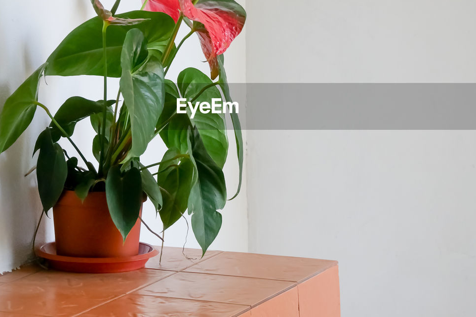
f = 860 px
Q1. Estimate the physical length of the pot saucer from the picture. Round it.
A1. 0.2 m

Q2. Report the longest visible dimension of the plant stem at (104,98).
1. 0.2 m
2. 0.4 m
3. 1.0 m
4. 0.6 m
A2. 1

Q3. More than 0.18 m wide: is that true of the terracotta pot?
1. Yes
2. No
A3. 2

